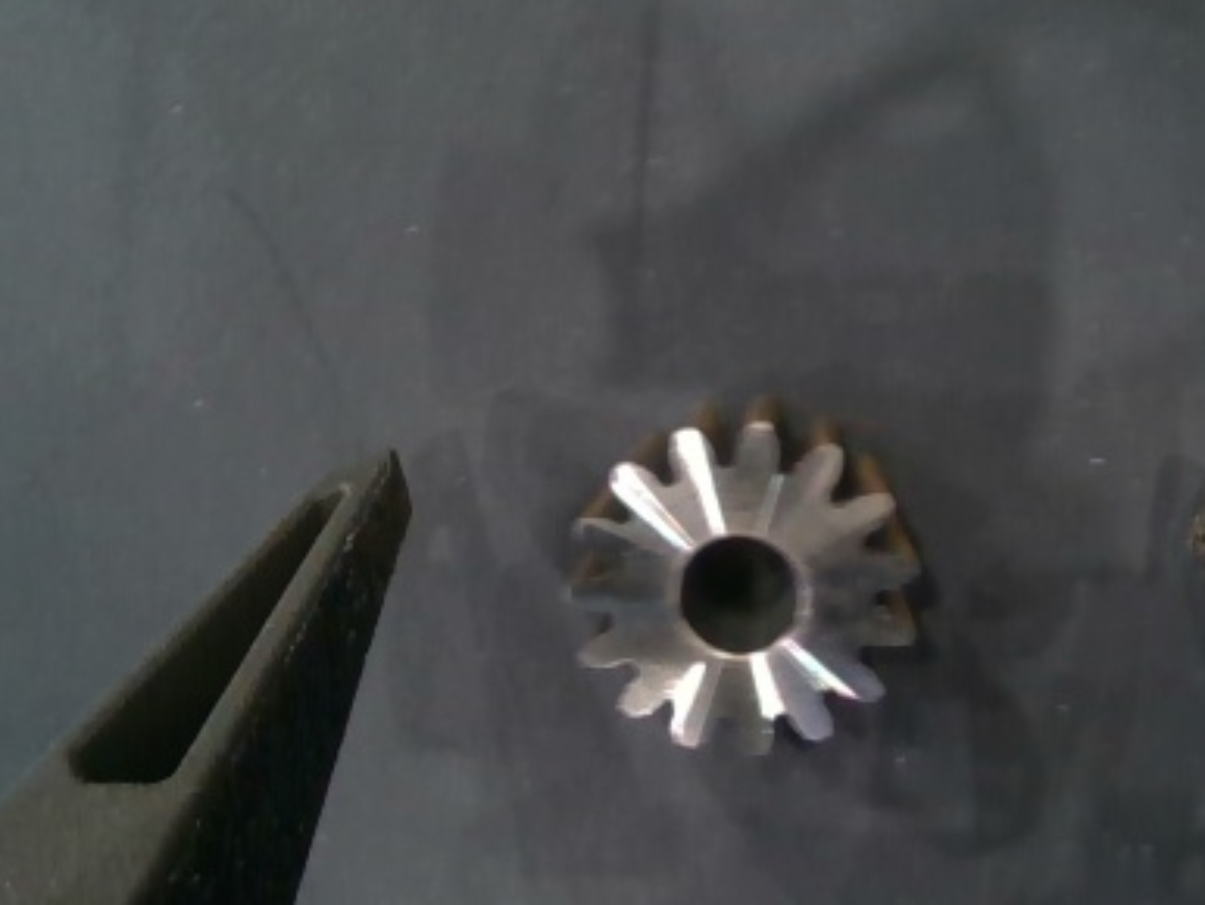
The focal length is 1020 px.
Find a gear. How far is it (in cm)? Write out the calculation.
Position in the image: (738, 582)
Edge pixels: (605, 627), (904, 540)
Size in pixels = √((904 − 605)² + (627 − 540)²) = 311 px
True size ≈ 3.7 cm
Depth = focal length × true size / size in pixels = 1020 × 3.7 / 311 = 12.1 cm
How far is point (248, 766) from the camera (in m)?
0.081
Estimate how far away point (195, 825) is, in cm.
7.2
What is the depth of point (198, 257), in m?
0.136
